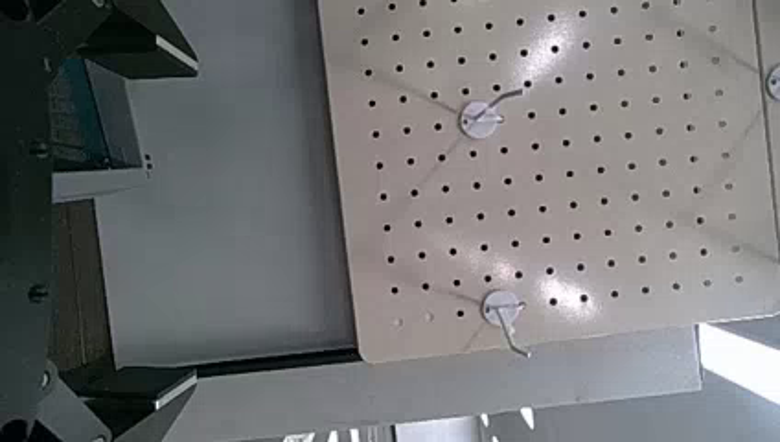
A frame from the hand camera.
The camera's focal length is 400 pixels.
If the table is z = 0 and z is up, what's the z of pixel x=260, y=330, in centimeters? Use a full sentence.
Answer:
Measured up from the table, pixel x=260, y=330 is at 0.0cm.
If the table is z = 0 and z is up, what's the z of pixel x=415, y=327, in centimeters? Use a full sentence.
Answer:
Pixel x=415, y=327 is 2.9cm above the table.
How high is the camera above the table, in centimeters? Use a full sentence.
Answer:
The camera is 39.8cm above the table.
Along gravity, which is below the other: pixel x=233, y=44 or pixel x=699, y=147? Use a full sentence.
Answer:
The one that's lower is pixel x=233, y=44.
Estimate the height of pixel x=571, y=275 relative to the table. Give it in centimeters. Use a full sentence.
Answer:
Pixel x=571, y=275 is 2.9cm above the table.
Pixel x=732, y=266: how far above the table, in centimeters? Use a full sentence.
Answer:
Pixel x=732, y=266 is 2.8cm above the table.
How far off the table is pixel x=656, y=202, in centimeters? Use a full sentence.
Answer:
Pixel x=656, y=202 is 2.9cm above the table.
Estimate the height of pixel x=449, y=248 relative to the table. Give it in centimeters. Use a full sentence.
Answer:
Measured up from the table, pixel x=449, y=248 is at 2.9cm.
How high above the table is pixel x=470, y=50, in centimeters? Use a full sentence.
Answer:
Measured up from the table, pixel x=470, y=50 is at 2.9cm.
